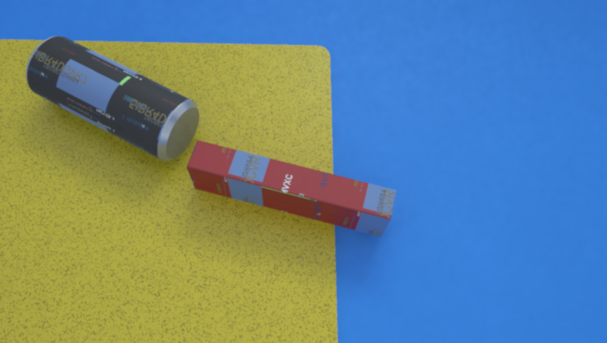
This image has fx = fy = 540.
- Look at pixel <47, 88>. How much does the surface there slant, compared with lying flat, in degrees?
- ~61°
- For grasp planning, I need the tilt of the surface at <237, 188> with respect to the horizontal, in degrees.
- ~90°
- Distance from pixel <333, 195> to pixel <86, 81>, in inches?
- ~8.2 inches
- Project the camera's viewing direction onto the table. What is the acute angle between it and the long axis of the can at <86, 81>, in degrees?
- ~66°
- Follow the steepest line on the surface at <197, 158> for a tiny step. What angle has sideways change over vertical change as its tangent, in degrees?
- ~90°
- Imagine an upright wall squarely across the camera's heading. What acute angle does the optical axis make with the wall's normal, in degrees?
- ~65°
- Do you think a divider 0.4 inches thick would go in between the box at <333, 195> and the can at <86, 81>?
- yes
